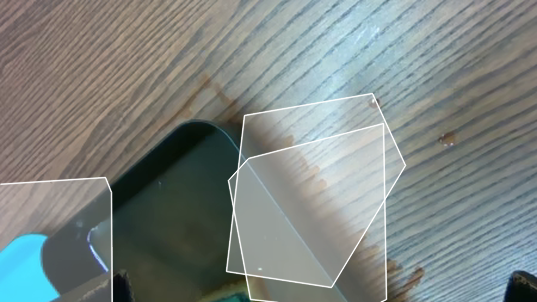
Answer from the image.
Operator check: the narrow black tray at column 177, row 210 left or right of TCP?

Left

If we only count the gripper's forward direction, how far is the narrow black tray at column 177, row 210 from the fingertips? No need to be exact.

165 millimetres

